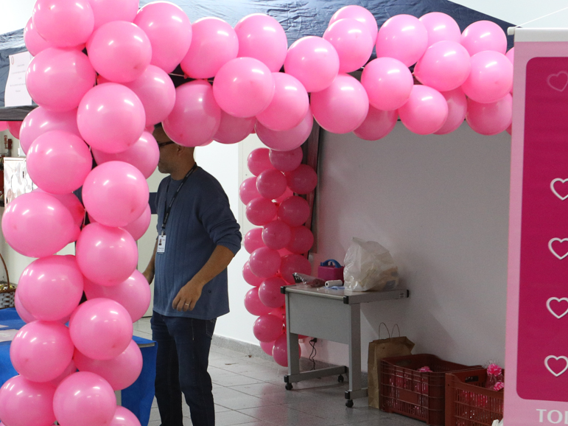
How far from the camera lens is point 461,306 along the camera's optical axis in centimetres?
650

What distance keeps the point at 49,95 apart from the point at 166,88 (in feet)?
1.37

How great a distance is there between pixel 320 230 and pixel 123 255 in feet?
13.7

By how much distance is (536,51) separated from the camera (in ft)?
9.68

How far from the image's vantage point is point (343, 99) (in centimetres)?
418

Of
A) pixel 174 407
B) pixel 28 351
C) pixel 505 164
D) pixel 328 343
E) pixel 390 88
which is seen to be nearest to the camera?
pixel 28 351

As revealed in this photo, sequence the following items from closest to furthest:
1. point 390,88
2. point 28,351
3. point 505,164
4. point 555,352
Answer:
point 555,352 < point 28,351 < point 390,88 < point 505,164

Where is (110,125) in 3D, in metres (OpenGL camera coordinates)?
(-0.59, 0.29, -3.48)

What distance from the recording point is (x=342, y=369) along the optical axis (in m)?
7.22

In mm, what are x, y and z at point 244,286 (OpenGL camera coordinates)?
(-331, -608, -8536)

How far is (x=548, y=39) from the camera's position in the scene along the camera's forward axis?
2.95 m

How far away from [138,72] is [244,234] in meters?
4.73

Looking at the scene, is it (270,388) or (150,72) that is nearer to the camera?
(150,72)

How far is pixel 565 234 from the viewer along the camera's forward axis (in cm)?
296

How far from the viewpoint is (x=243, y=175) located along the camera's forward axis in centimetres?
840

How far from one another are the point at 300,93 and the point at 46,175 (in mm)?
1060

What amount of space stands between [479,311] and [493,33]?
2212mm

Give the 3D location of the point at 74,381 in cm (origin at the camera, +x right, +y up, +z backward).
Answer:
(-74, -59, -358)

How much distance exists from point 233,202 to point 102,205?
5.11m

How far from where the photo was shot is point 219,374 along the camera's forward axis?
25.1ft

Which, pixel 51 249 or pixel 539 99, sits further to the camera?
pixel 51 249

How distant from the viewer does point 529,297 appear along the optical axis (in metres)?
2.99
